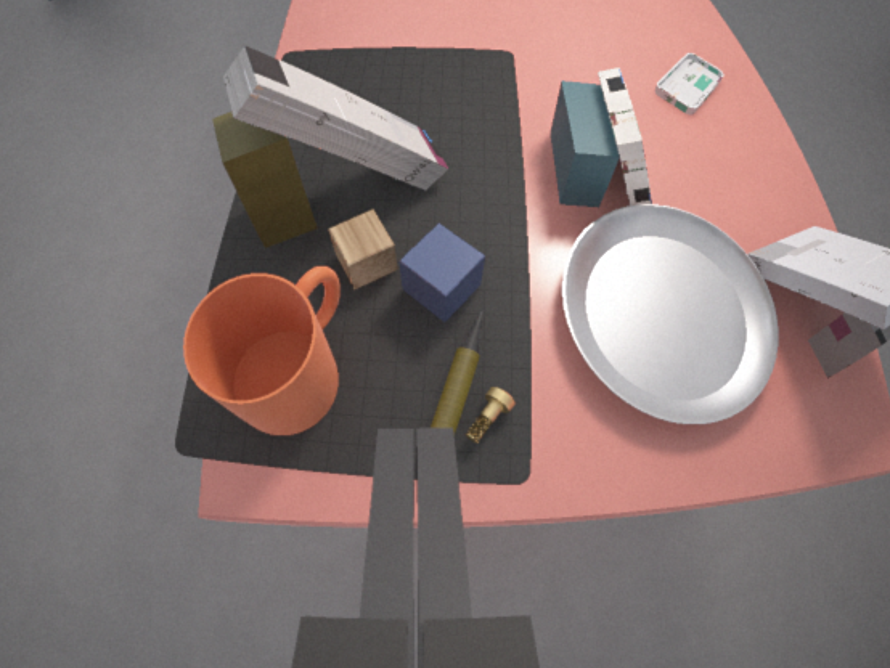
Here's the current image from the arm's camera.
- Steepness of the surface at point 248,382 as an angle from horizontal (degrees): 0 degrees
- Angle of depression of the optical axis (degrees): 66 degrees
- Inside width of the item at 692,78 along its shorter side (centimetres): 4.4 centimetres
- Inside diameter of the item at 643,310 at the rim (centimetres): 17.3 centimetres
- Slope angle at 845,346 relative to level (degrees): 90 degrees
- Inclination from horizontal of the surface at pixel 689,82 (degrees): 0 degrees
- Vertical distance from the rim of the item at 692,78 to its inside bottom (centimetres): 0.8 centimetres
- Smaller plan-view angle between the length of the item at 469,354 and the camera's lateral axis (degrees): 72 degrees
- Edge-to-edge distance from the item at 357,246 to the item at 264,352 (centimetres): 1.6 centimetres
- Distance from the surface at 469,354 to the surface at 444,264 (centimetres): 6.0 centimetres
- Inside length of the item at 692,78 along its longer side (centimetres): 9.6 centimetres
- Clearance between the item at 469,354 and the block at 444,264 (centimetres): 1.5 centimetres
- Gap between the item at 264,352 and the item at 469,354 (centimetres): 6.6 centimetres
